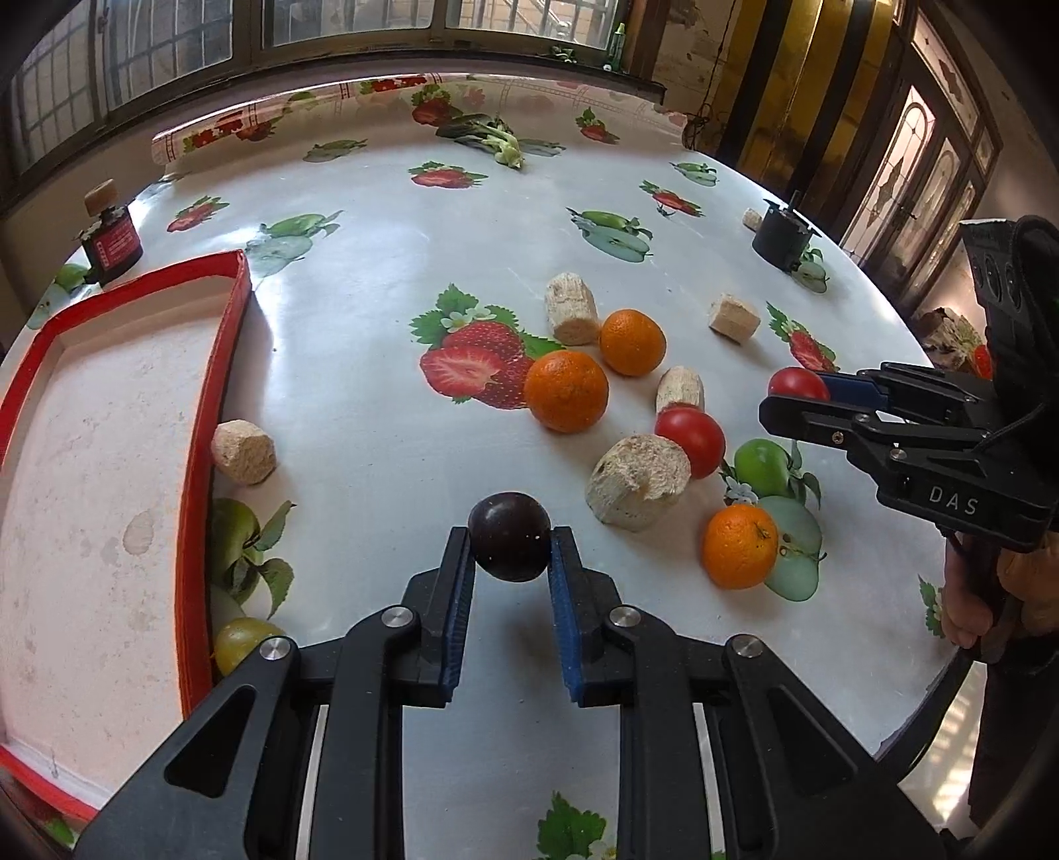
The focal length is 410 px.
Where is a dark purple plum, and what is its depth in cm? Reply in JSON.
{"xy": [509, 535], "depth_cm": 10.7}
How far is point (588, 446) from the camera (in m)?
0.178
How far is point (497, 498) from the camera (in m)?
0.115
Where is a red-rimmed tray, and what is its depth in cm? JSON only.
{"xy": [198, 423], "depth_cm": 12.4}
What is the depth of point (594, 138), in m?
0.516
